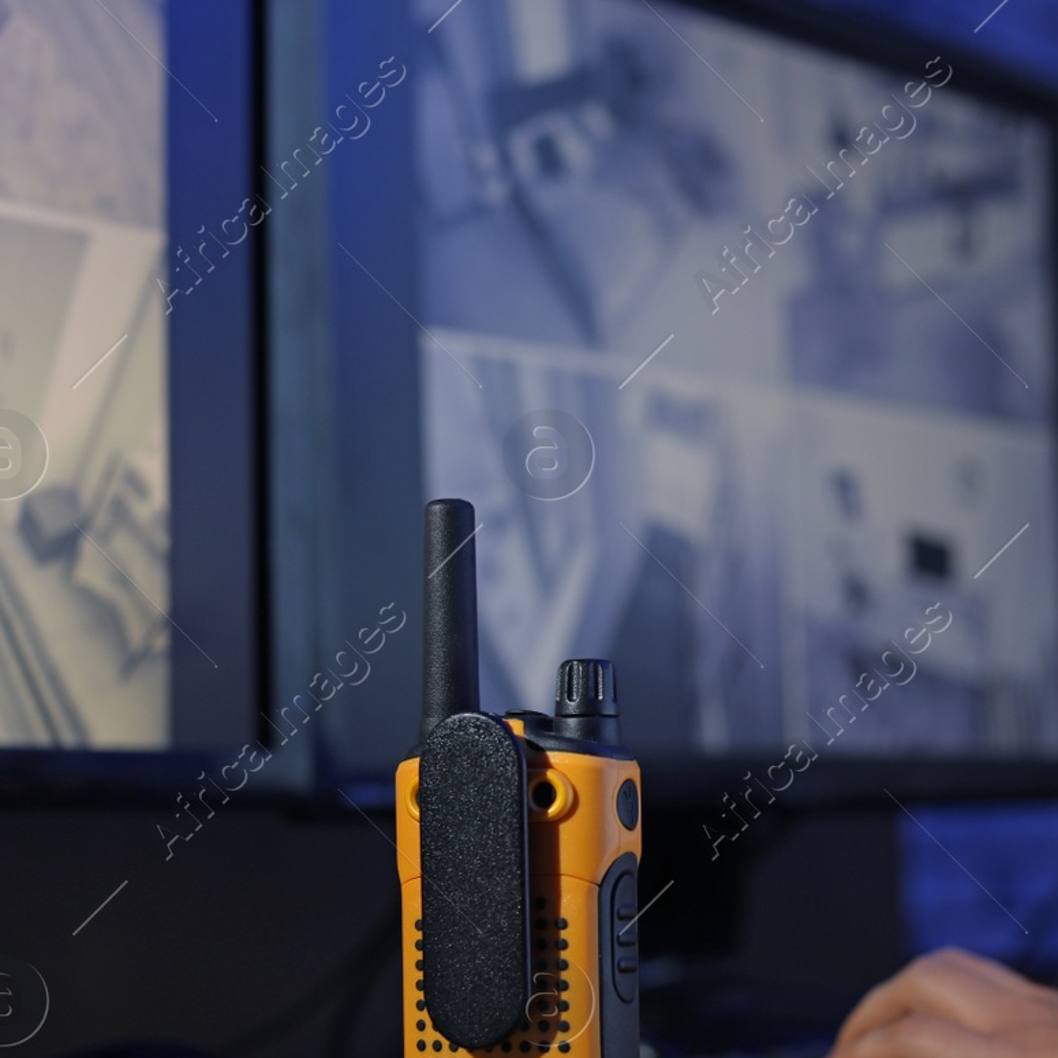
| distance from camera to the black rubber grip at (473,881) (millimeters) | 541 |
| distance camera to the walkie talkie at (516,946) (millimeters) | 538 |
| the surface at (1035,685) distance to camera (millimeters) | 1048 |
| farther of the surface at (974,115) and the surface at (549,496) | surface at (974,115) |
| spatial distance the black rubber grip at (473,881) to the surface at (1035,685) (millimeters) | 537 |
| the surface at (228,369) depth from viewpoint (millimeters) | 782 |
